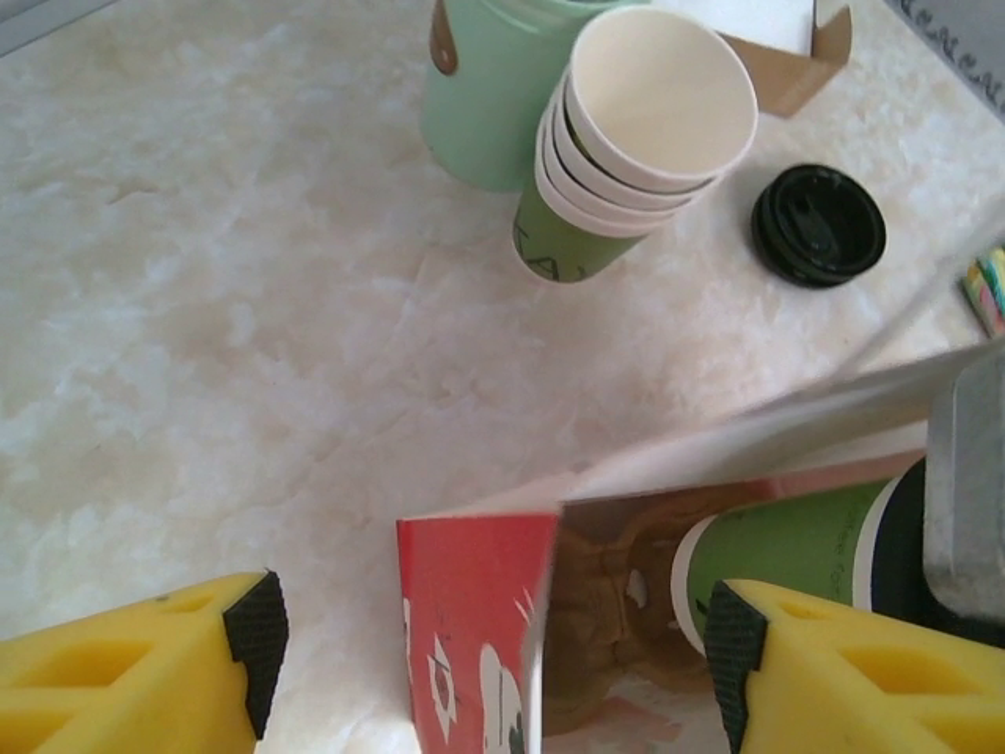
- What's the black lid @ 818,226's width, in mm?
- 85 millimeters
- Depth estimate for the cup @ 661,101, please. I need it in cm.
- 28.6 centimeters
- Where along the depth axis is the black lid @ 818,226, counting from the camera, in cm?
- 44.0 centimeters
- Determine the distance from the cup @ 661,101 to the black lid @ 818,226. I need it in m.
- 0.219 meters
